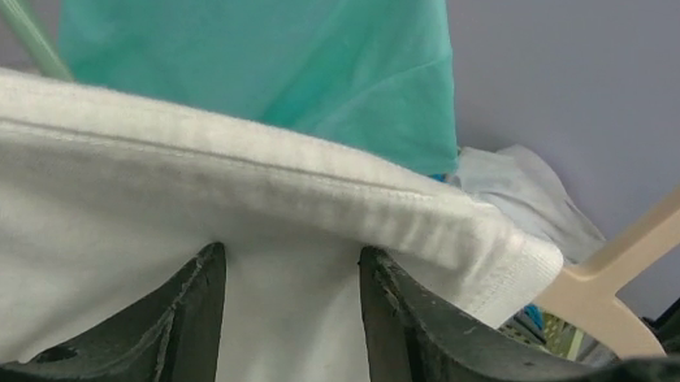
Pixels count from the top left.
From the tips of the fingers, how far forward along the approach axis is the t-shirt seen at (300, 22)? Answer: 291 mm.
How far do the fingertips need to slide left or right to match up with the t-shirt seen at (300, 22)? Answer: Right: 4 mm.
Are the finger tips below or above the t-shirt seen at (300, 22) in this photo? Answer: Below.
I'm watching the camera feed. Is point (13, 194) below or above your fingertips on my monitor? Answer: Above.
